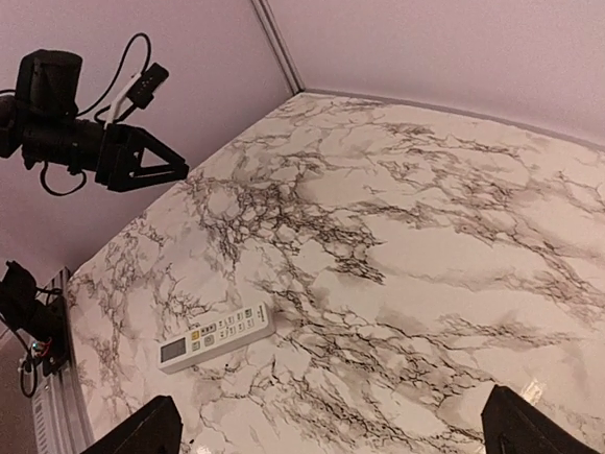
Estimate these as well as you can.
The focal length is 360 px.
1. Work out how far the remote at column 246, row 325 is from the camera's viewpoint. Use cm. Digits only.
36.1
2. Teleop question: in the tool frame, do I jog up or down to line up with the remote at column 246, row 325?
down
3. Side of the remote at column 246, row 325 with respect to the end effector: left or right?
left
